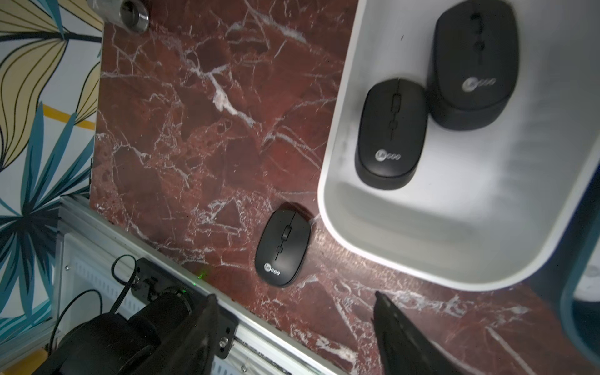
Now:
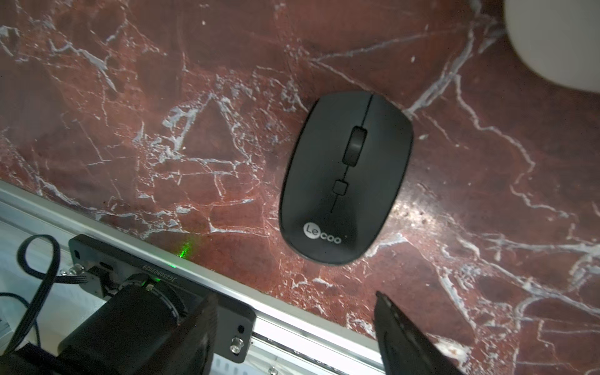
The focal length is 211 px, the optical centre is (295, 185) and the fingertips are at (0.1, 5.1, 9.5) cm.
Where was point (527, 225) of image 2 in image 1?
[368, 278]
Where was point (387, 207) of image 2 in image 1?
[300, 261]
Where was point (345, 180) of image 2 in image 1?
[281, 246]
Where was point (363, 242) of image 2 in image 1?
[290, 275]
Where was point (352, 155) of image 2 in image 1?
[284, 236]
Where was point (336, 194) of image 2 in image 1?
[277, 252]
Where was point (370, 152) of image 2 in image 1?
[292, 236]
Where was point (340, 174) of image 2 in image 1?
[280, 243]
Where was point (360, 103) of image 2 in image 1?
[290, 215]
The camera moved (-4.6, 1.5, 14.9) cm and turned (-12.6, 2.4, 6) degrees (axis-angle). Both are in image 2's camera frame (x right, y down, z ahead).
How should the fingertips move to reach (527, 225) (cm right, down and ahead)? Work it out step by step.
Match in image 1: (368, 278)
Lens distortion: small
With the camera's turn undone = (368, 278) rotated by (12.6, -2.4, -6) degrees = (360, 219)
Parallax in x = 360 - 527 = -167 px
Pixels from centre = 360 - 295 = 65 px
Depth = (focal length × move right - pixels from centre × move ahead) / parallax = (211 × (-4.6) - 65 × 14.9) / (-167) = (-970.6 - 968.5) / (-167) = -1939.1 / (-167) = 11.6 cm
Right of the camera ≈ 12.8 cm
Down from the camera ≈ 2.0 cm
From the fingertips = (right, down, depth) - fingertips = (12.8, 2.0, 11.6) - (0.1, 5.1, 9.5) = (12.7, -3.1, 2.1) cm
Is that point where the fingertips would close? no
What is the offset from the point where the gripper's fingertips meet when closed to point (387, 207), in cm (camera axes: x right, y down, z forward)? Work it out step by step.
Match in image 1: (300, 261)
Lens distortion: small
With the camera's turn undone = (300, 261) rotated by (12.6, -2.4, -6) degrees = (296, 211)
Parallax in x = 296 - 387 = -91 px
Pixels from centre = 296 - 295 = 1 px
Depth = (focal length × move right - pixels from centre × move ahead) / parallax = (211 × (-4.6) - 1 × 14.9) / (-91) = (-970.6 - 14.9) / (-91) = -985.5 / (-91) = 10.8 cm
Right of the camera = (x - centre x) × depth / focal length = (387 - 295) × 10.8 / 211 = 4.7 cm
Down from the camera = (y - centre y) × depth / focal length = (207 - 185) × 10.8 / 211 = 1.1 cm
From the fingertips = (right, down, depth) - fingertips = (4.7, 1.1, 10.8) - (0.1, 5.1, 9.5) = (4.6, -4.0, 1.3) cm
Is that point where the fingertips would close? no
